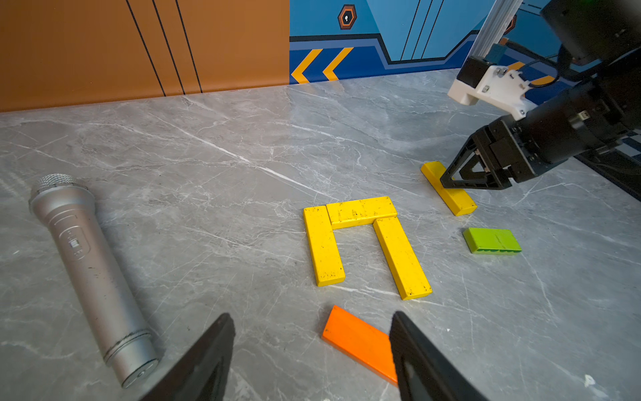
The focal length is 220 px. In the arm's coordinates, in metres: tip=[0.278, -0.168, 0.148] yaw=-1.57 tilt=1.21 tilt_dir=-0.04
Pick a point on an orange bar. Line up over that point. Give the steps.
Orange bar: pixel (354, 340)
Going straight down, the gripper lands at: (297, 369)
Gap right in the image ≈ 0.050 m
Gap up in the image ≈ 0.018 m
Image right, in the arm's axes = (cos(yaw), sin(yaw)) = (cos(-1.57), sin(-1.57)) = (0.001, -1.000)
Image up, in the arm's axes = (-sin(yaw), cos(yaw)) = (1.000, 0.001)
Move = gap right × image right + gap up × image up = 0.050 × (0.001, -1.000) + 0.018 × (1.000, 0.001) = (0.018, -0.050) m
Goal = tip + move = (0.278, -0.168) + (0.018, -0.050) = (0.296, -0.218) m
Length of the move = √(0.018² + (-0.050)²) = 0.053 m
Already lined up (within 0.02 m)? 0.053 ≥ 0.02, so no
